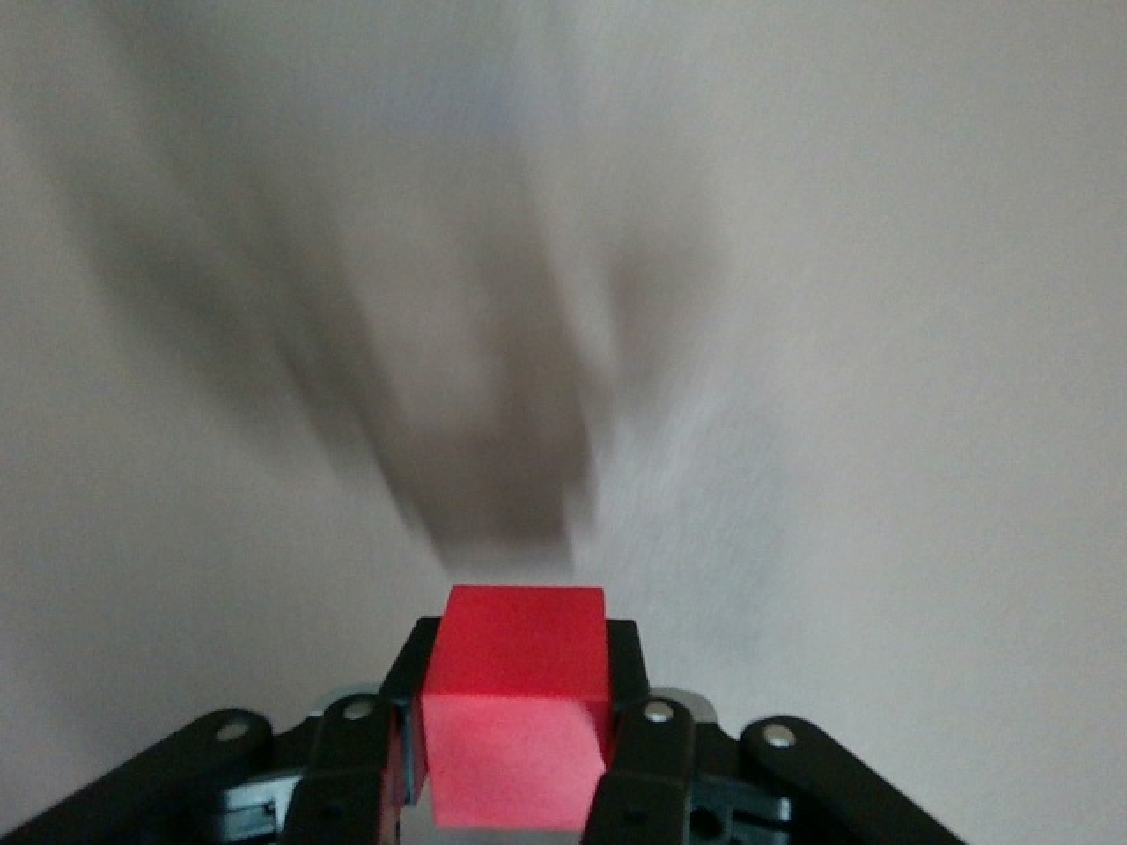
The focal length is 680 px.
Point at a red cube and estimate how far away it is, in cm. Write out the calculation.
Location: (518, 676)
Edges: (423, 706), (609, 709)
Size in pixels = sqrt((609 - 423)^2 + (709 - 706)^2) = 186 px
True size ≈ 3.4 cm
Distance = focal length * true size / size in pixels = 680 * 3.4 / 186 = 12.4 cm
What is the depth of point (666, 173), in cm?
14.9
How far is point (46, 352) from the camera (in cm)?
16.9
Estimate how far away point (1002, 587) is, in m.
0.196
